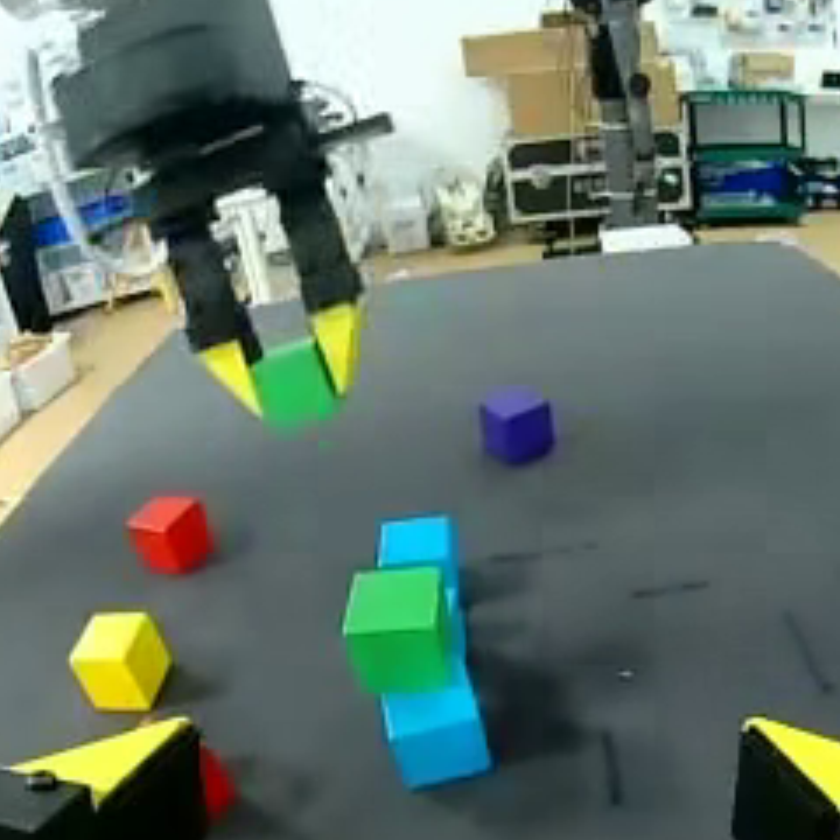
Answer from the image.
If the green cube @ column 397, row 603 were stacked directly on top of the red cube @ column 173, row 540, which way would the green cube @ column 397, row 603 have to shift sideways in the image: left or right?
left
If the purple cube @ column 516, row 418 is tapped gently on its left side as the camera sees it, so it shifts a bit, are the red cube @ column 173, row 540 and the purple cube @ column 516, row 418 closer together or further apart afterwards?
further apart
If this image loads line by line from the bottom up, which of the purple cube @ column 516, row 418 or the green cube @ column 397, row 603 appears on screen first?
the green cube
